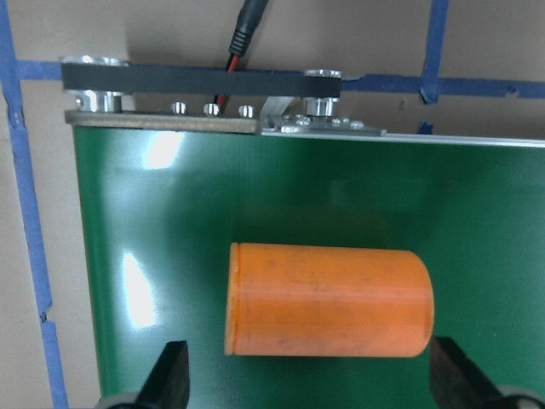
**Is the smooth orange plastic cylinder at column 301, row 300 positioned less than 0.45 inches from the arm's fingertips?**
nope

